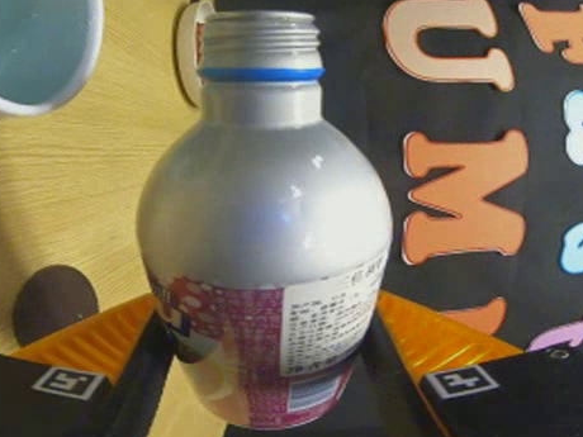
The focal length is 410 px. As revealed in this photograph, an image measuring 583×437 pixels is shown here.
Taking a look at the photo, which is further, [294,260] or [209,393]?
[209,393]

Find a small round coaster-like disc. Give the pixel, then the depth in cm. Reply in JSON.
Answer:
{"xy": [188, 48], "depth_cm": 55.3}

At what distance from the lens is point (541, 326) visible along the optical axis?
2.667 ft

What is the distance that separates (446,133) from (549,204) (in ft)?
1.076

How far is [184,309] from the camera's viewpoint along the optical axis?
0.105m

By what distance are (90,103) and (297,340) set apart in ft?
1.044

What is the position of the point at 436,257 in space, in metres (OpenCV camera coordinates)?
(0.305, 0.106, 0.828)

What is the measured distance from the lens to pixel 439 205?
826mm

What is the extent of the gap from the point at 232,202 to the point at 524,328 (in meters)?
0.970

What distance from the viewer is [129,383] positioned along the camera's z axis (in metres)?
0.094

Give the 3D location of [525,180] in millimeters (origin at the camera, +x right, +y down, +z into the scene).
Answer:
(530, -69, 812)

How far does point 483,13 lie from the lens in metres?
0.770

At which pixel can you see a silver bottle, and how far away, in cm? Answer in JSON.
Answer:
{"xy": [264, 207], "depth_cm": 9.0}

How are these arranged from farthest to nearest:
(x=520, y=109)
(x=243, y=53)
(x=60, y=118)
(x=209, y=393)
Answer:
1. (x=520, y=109)
2. (x=60, y=118)
3. (x=209, y=393)
4. (x=243, y=53)

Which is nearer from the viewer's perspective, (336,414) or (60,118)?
(60,118)

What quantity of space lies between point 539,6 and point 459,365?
109.0cm

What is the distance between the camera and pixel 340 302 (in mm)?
106

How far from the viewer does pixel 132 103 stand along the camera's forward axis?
42.2 cm

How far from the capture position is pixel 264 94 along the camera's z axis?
0.089 m
